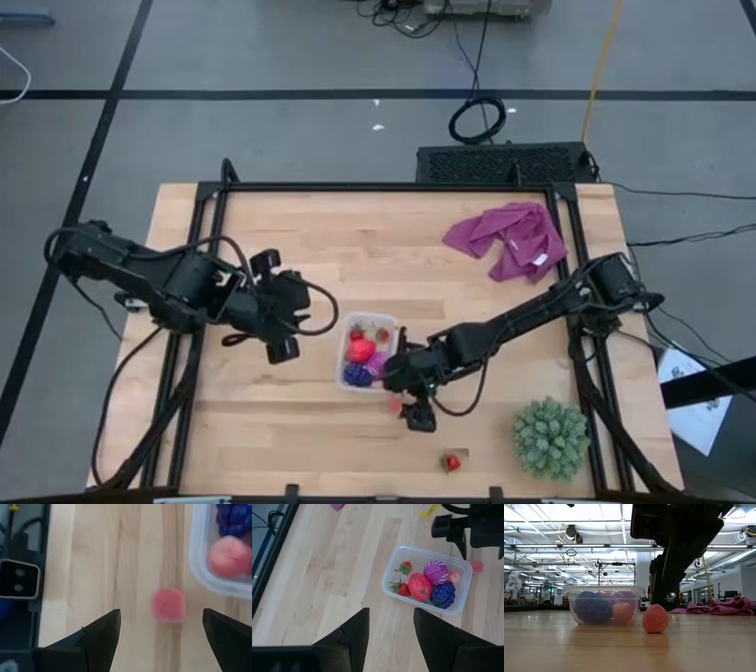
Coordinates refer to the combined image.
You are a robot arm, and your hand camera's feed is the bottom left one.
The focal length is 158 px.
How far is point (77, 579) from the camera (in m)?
0.192
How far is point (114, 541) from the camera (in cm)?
17.9
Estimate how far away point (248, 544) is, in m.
0.107
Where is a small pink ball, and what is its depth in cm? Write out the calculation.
Position in the image: (231, 556)
Edge pixels: (226, 577), (237, 538)
Apparent size = √((237 − 226)² + (577 − 538)²) = 41 px
Actual size ≈ 2.8 cm
Depth = focal length × actual size / apparent size = 158 × 2.8 / 41 = 10.8 cm
